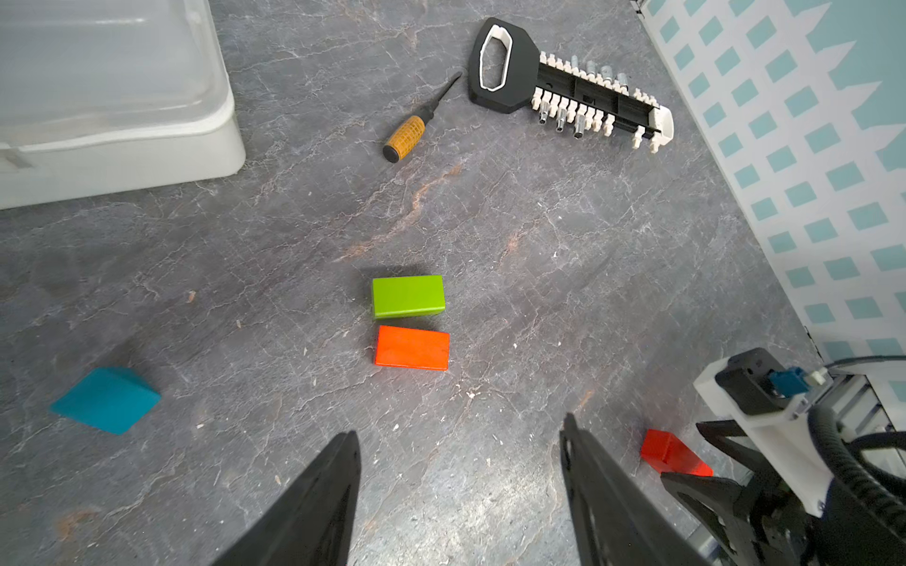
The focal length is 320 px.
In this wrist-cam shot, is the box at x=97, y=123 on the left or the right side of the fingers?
left
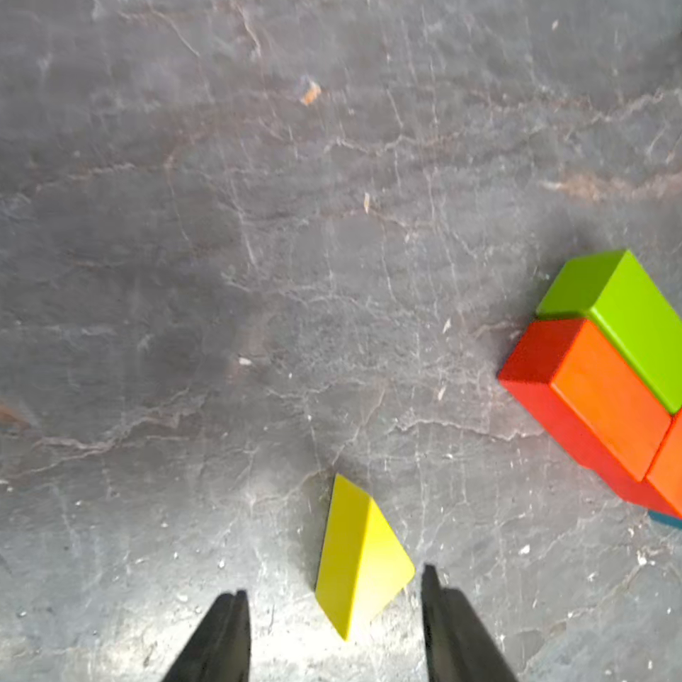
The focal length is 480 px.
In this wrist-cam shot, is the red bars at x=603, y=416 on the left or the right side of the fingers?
right
